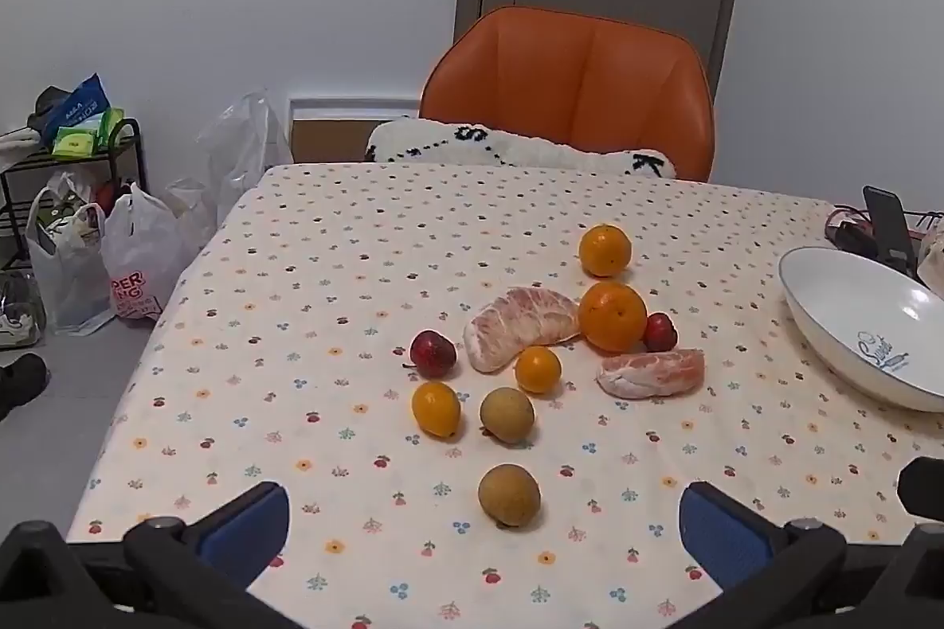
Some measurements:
If someone denied that the small red fruit at 659,334 is farther from the camera than the round brownish-tan fruit at 508,491, would they be right or wrong?
=> wrong
From the camera's angle, does the small red fruit at 659,334 head right if it's pushed at the round brownish-tan fruit at 508,491?
=> no
If the wrist turned the camera toward the small red fruit at 659,334, would it be turning right or left?
=> right
If a banner gradually covered the image from the top down, which of the round brownish-tan fruit at 508,491 or the big round orange at 610,312 would be hidden first?
=> the big round orange
Ranked by vertical place in the image, with rank 1 nearest the top edge, which of the round brownish-tan fruit at 508,491 or the big round orange at 610,312 has the higher-numbered rank?
=> the round brownish-tan fruit
Suppose the round brownish-tan fruit at 508,491 and the small red fruit at 659,334 were aligned directly in front of the lens, one behind the other. Which would hide the other, the round brownish-tan fruit at 508,491 or the small red fruit at 659,334?
=> the round brownish-tan fruit
